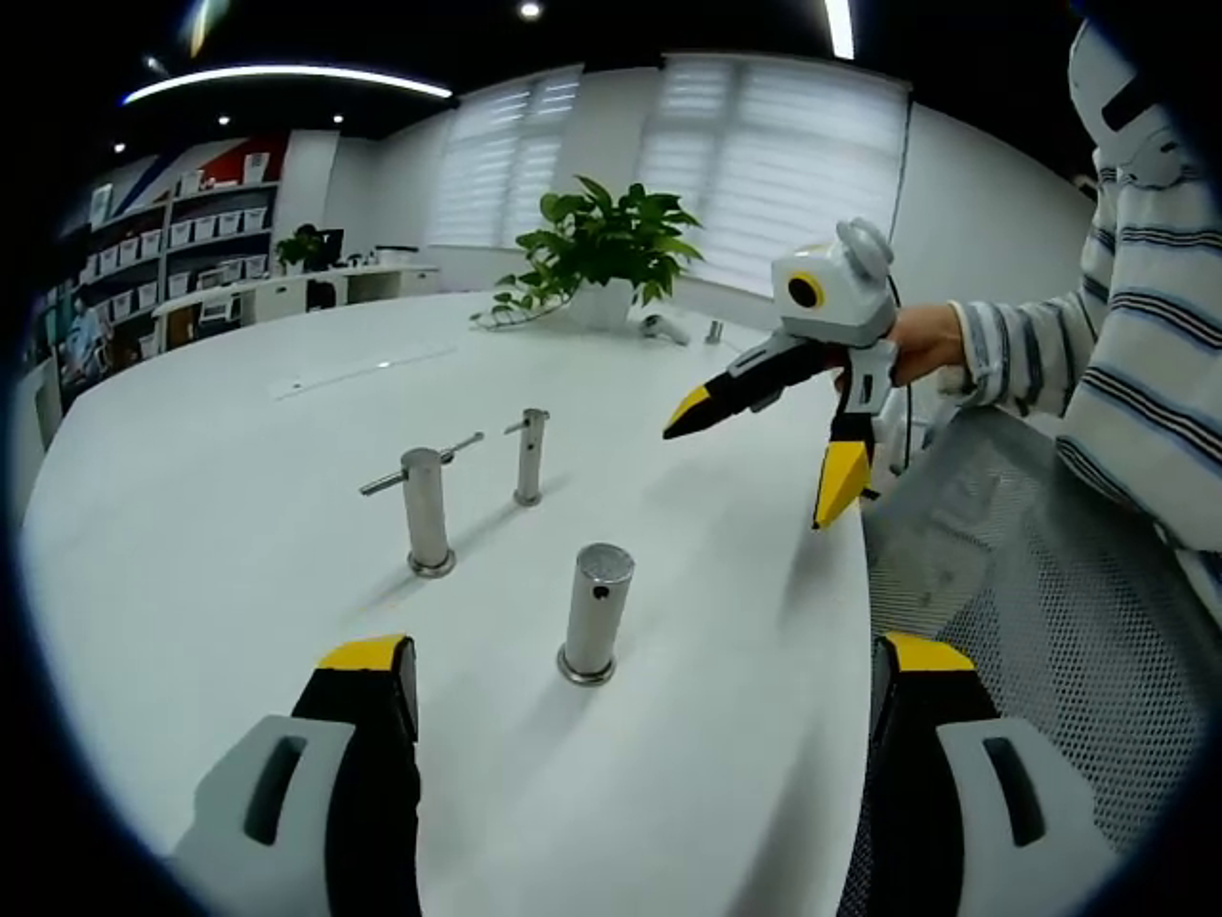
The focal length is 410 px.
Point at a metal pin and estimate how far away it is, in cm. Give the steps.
Position in the image: (604, 564)
Edge pixels: (572, 610), (619, 619)
Span in the image = sqrt((619 - 572)**2 + (619 - 610)**2) = 48 px
Real span ~ 1.7 cm
Depth = focal length * real span / span in the image = 410 * 1.7 / 48 = 14.5 cm
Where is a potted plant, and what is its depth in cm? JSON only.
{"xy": [604, 253], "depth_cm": 74.5}
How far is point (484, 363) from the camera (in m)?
0.51
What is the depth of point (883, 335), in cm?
22.5
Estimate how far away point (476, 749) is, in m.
0.12
